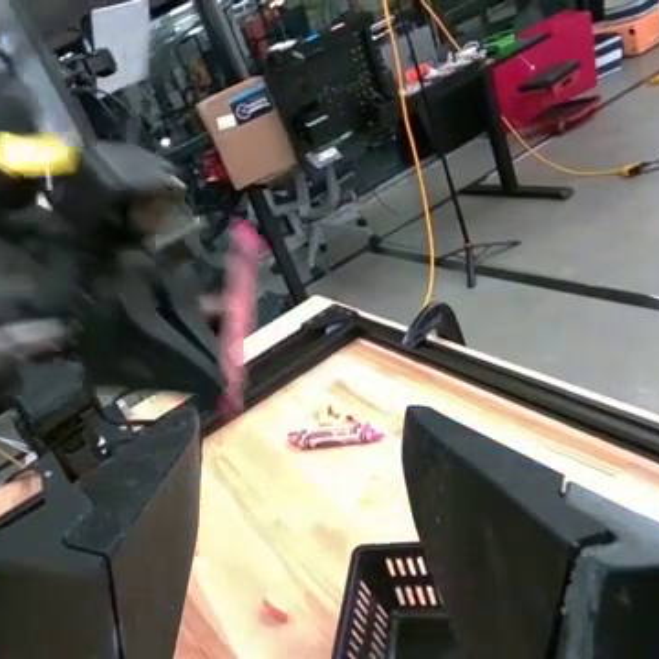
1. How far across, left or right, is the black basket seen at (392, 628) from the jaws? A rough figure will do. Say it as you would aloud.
right: eight centimetres
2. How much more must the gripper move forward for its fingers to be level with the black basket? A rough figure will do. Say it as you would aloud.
twenty centimetres
